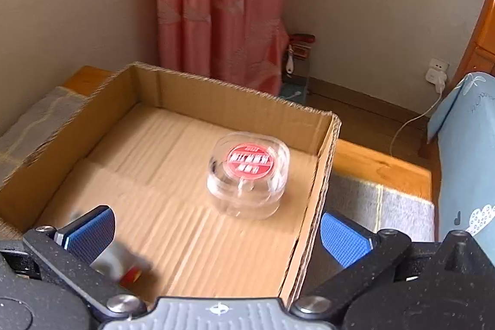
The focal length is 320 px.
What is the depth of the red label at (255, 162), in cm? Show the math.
True size: about 4.3 cm
Edges: (226, 156), (272, 166)
Size in the image = sqrt((272 - 226)^2 + (166 - 156)^2) = 47 px
Distance from the camera = focal length * true size / size in the image = 320 * 4.3 / 47 = 29.3 cm
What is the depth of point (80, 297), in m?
0.059
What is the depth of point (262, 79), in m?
1.016
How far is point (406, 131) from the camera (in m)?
1.187
